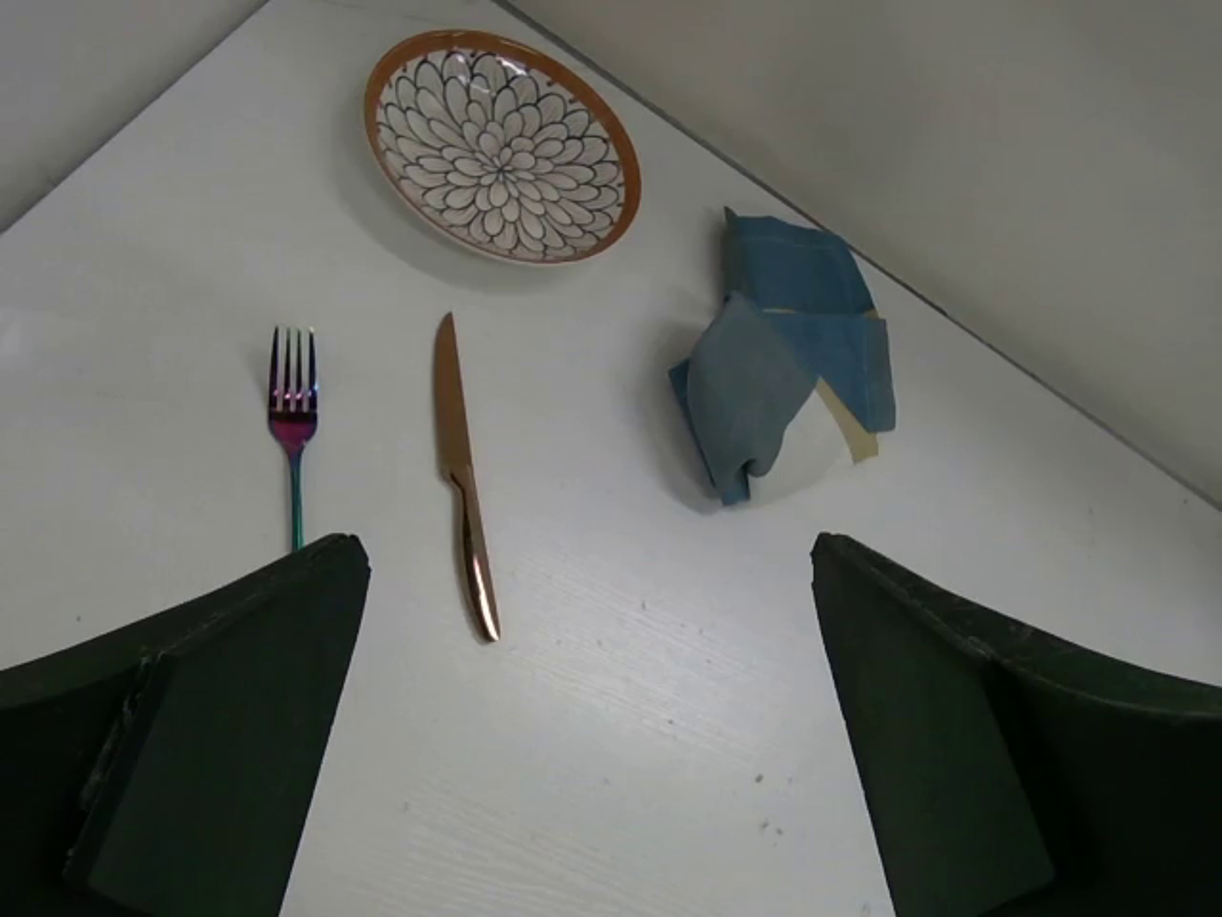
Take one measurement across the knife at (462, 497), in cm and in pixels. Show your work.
Physical size ≈ 19.8 cm
Edges: (437, 331), (483, 635)
Size in the image = √((483 - 437)² + (635 - 331)²) = 307 px
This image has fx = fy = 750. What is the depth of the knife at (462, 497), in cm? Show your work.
Distance from the camera = focal length × physical size / size in the image = 750 × 19.8 / 307 = 48.4 cm
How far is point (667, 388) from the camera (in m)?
0.549
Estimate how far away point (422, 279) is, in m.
0.497
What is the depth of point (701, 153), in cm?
66.6
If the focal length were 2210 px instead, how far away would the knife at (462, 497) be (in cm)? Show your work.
Distance from the camera = focal length × physical size / size in the image = 2210 × 19.8 / 307 = 142.5 cm
